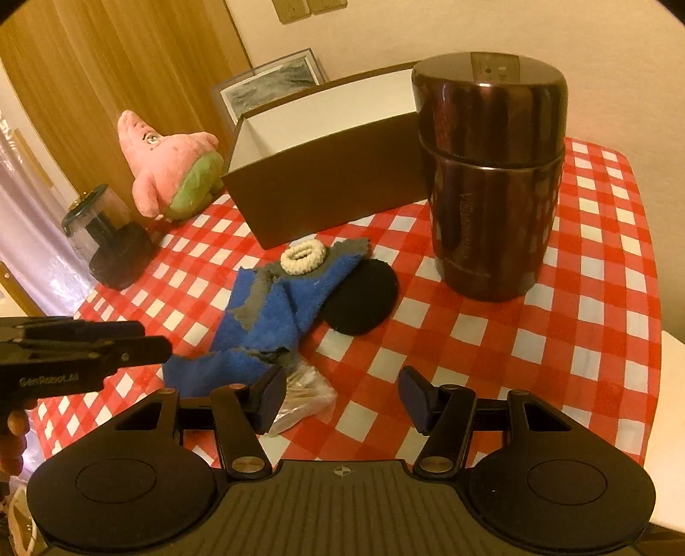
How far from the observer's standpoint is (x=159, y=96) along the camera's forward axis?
0.48 meters

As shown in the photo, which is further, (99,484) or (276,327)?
(276,327)

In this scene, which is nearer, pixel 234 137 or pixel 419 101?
pixel 419 101

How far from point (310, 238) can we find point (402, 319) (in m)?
0.17

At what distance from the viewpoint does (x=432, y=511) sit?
0.04 metres

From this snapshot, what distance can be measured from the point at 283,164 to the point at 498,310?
10.08 inches

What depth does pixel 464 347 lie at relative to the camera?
25.2 cm

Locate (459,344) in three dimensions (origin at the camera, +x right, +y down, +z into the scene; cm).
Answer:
(10.1, 4.1, 25.6)

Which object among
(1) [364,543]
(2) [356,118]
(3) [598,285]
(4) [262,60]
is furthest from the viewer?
(4) [262,60]

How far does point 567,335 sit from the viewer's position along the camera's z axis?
0.23m

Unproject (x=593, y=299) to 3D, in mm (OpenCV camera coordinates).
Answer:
(240, 3, 234)

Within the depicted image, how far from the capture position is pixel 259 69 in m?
0.51

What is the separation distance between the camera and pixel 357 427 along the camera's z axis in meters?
0.24

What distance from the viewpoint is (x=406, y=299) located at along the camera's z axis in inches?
11.76

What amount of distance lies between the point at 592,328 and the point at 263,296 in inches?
12.65

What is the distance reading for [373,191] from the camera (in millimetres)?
358

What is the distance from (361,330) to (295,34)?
2.107 feet

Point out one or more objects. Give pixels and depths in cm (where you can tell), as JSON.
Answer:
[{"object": "dark jar", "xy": [107, 244], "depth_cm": 41.0}, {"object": "brown box", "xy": [325, 192], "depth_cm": 34.8}, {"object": "blue cloth", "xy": [265, 316], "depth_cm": 30.2}, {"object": "pink plush star", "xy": [171, 166], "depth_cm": 44.1}, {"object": "cream scrunchie", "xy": [304, 257], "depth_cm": 36.5}, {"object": "clear plastic bag", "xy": [304, 393]}]
